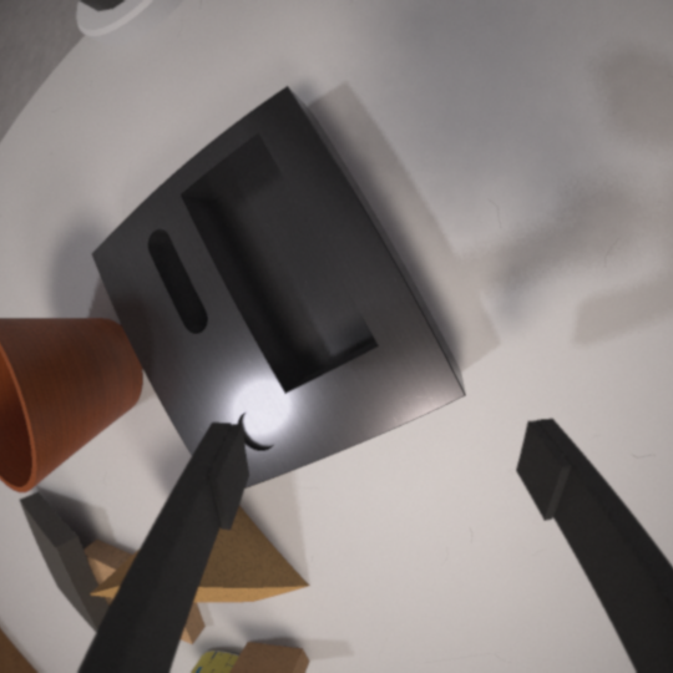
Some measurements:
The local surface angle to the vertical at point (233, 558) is 0°.
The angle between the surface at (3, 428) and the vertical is 9°.
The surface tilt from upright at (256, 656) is 0°.
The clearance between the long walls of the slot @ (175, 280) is 0.5 inches.
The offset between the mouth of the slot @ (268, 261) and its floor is 0.9 inches.
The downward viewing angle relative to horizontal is 72°.
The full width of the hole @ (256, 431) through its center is 0.7 inches.
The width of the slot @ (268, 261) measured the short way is 1.5 inches.
